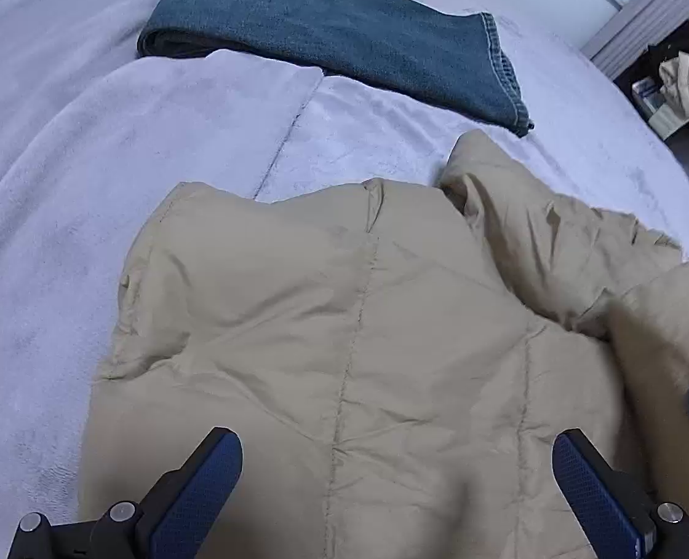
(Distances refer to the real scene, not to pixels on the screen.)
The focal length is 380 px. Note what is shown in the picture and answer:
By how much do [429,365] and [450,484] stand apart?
5.5 cm

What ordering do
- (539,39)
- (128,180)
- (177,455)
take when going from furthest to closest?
(539,39)
(128,180)
(177,455)

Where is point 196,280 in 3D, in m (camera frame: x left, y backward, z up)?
(0.063, -0.153, 0.001)

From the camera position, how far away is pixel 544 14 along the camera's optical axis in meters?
1.175

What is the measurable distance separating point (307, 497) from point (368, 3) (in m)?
0.487

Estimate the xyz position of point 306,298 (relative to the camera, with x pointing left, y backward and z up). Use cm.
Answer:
(1.6, -15.9, -0.8)

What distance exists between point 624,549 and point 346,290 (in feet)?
0.462

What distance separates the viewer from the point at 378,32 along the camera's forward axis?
0.350m

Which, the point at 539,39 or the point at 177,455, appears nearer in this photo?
the point at 177,455

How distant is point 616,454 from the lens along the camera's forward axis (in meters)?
0.174

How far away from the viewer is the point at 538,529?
140 mm

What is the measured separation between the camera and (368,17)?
363 mm

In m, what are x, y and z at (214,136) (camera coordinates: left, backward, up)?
(0.089, -0.234, 0.098)

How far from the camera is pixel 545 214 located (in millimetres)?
224

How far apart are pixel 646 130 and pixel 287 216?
3.682 ft

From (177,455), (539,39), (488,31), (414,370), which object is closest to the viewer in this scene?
(177,455)

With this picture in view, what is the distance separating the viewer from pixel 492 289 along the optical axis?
211 millimetres

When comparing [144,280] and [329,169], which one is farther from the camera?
[329,169]

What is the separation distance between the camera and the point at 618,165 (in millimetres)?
533

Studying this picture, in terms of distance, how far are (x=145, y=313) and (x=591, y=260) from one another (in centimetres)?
27.3

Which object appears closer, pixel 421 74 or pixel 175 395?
pixel 175 395

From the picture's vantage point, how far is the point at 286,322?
15.4 centimetres

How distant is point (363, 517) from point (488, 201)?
0.195 m
